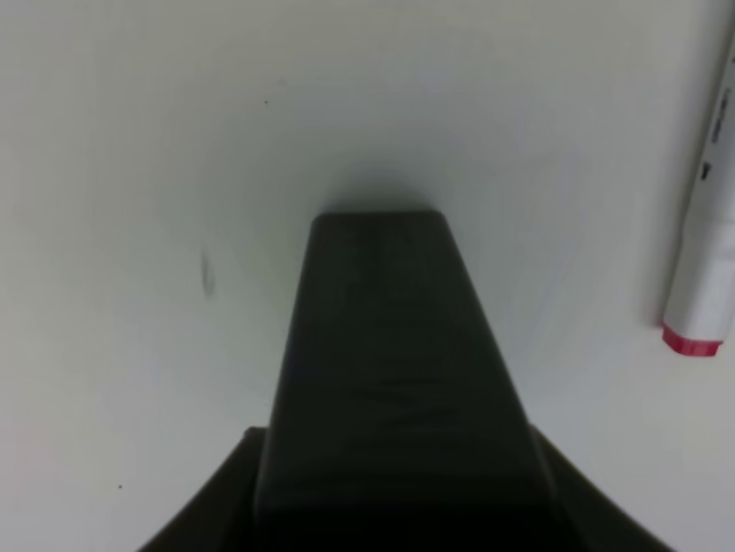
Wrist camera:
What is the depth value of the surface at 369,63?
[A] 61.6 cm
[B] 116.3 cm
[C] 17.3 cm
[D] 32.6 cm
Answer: [C]
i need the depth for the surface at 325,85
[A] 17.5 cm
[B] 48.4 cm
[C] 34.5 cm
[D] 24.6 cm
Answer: [A]
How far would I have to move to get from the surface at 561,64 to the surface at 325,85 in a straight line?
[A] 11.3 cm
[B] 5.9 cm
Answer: [B]
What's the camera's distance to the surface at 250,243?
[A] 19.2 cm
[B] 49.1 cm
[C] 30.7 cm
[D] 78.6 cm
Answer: [A]
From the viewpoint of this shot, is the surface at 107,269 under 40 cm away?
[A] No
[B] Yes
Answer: [B]
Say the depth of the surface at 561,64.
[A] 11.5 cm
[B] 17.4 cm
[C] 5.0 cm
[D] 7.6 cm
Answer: [B]
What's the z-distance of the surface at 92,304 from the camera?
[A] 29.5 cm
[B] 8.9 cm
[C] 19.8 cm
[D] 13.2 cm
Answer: [C]
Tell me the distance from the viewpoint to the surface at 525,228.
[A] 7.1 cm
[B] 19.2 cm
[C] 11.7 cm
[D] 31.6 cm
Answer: [B]
